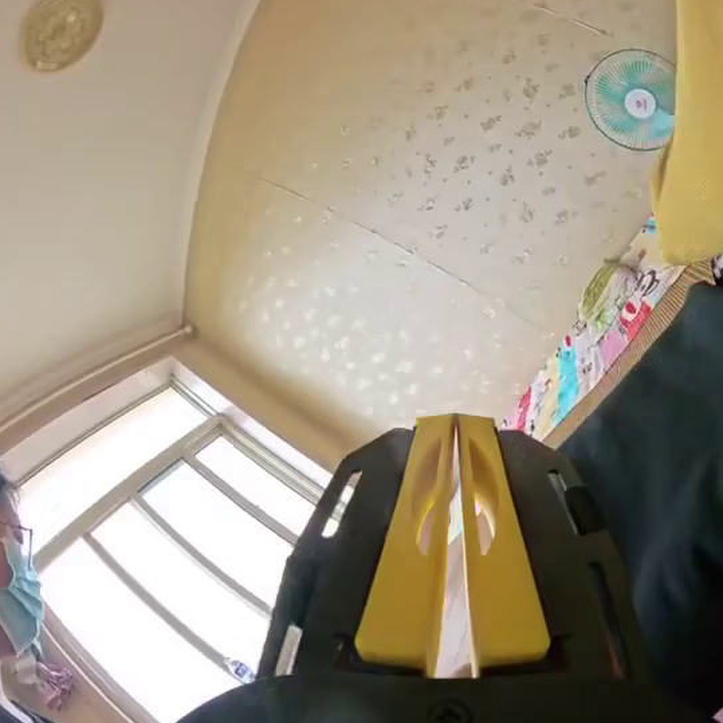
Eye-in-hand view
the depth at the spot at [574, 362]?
About 149.1 centimetres
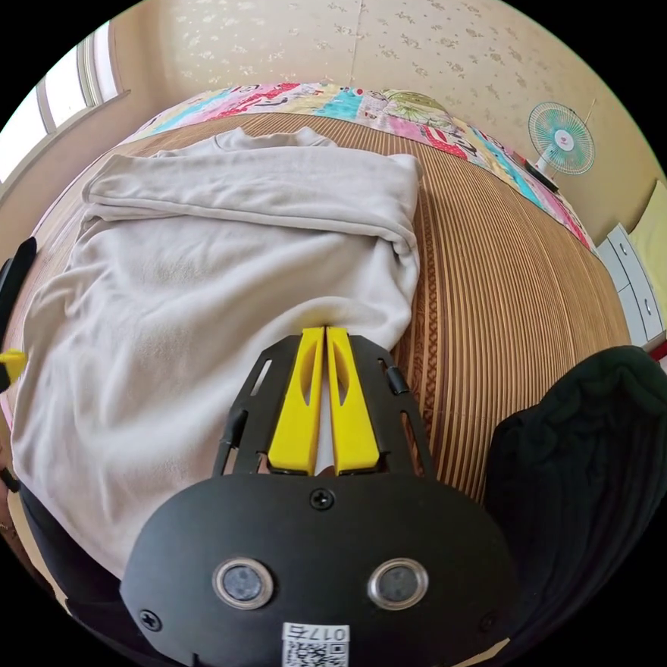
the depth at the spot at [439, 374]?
About 18.7 centimetres
